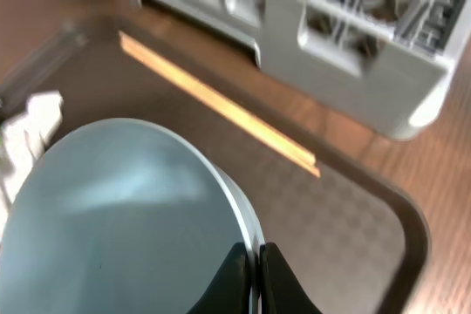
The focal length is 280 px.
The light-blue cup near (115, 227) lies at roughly 5.7 inches from the camera.
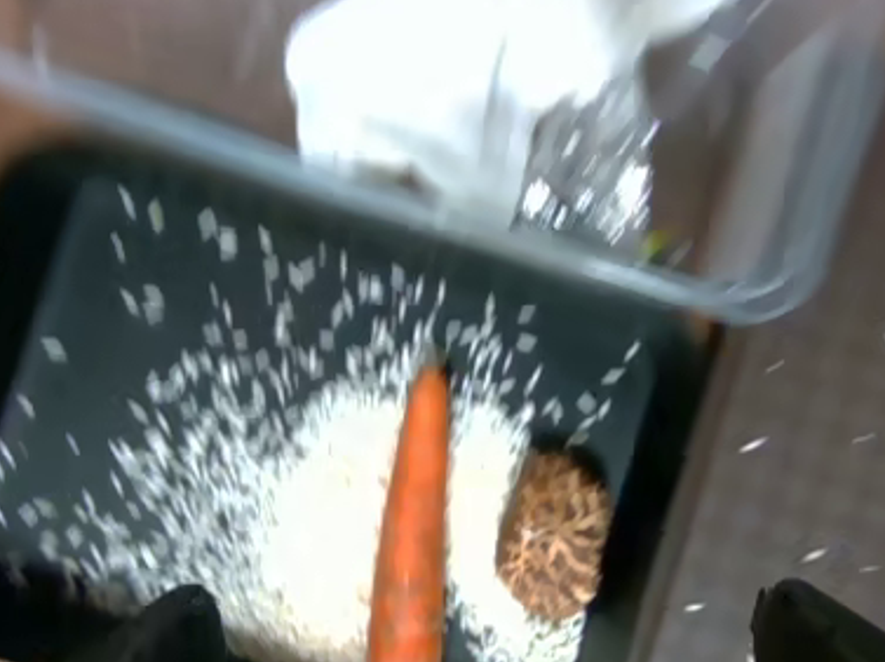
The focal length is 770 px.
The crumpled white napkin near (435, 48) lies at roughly 11.3 inches from the camera.
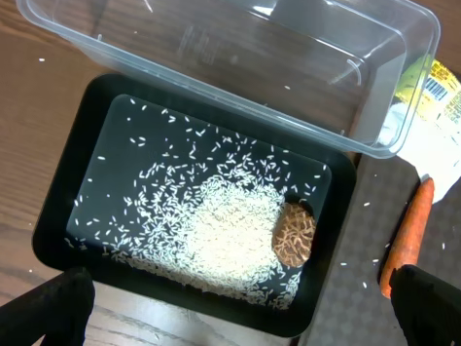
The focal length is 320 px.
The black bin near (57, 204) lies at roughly 11.9 inches from the camera.
